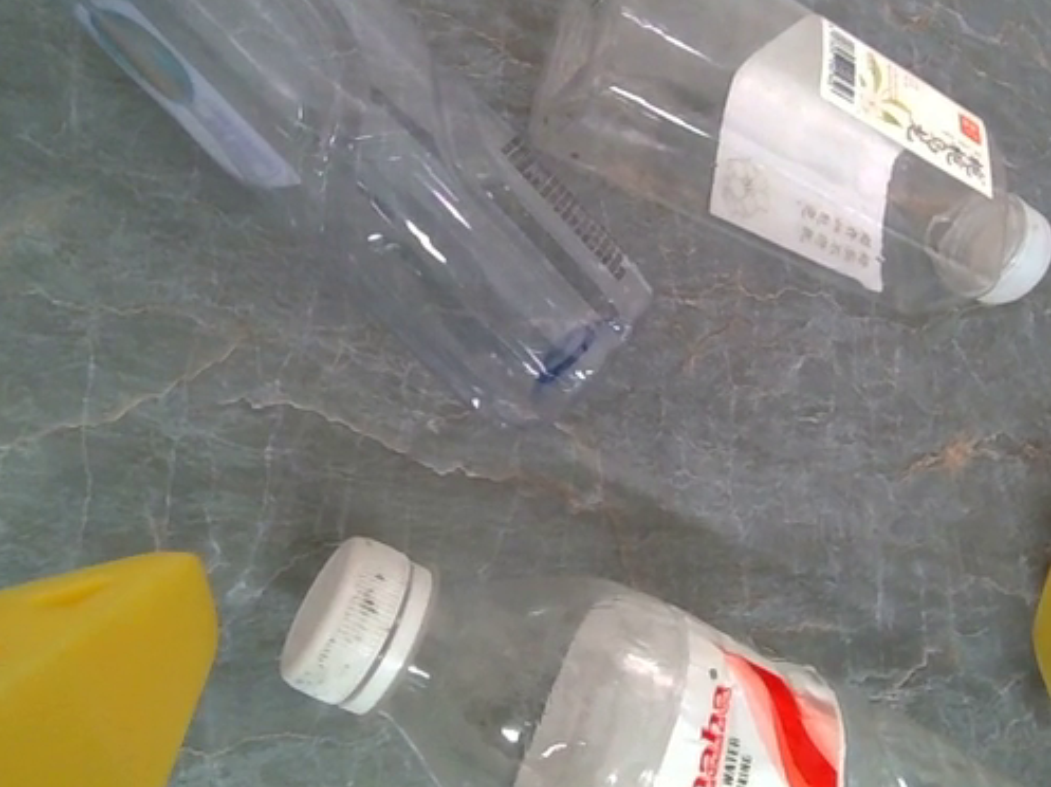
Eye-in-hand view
Question: Determine if the white-labelled bottle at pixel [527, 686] sits right or left of the white ribbed cap at pixel [354, 635] in the picture.
(a) left
(b) right
Answer: b

Question: Going by the photo, to move the white-labelled bottle to where the white label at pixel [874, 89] is, would you go right or left?
(a) left
(b) right
Answer: b

Question: Is the white ribbed cap at pixel [354, 635] too wide for gripper fingers that max out at 5 cm?
(a) Yes
(b) No
Answer: b

Question: If the robot picked up the white-labelled bottle and set it down at the white label, would the object move farther from the camera or closer to the camera?
(a) farther
(b) closer
Answer: a

Question: Relative to the white ribbed cap at pixel [354, 635], is the white label up or down in the image?
(a) down
(b) up
Answer: b

Question: To get the white-labelled bottle onto the white label, is the required image direction down or up?
(a) down
(b) up
Answer: b

